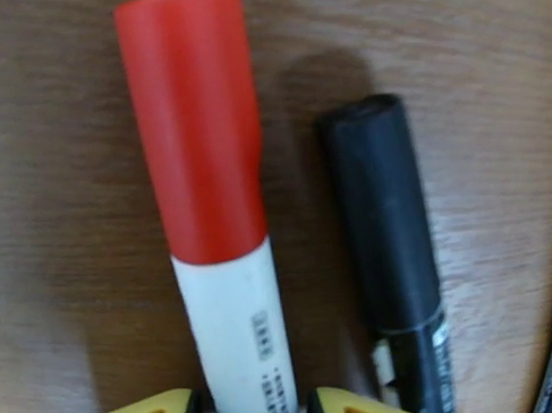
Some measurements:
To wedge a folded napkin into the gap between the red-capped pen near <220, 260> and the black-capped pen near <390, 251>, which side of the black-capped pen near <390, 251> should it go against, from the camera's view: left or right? left
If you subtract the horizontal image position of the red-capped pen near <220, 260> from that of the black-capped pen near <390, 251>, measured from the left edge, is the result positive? yes
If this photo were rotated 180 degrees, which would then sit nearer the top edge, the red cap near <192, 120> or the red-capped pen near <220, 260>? the red-capped pen
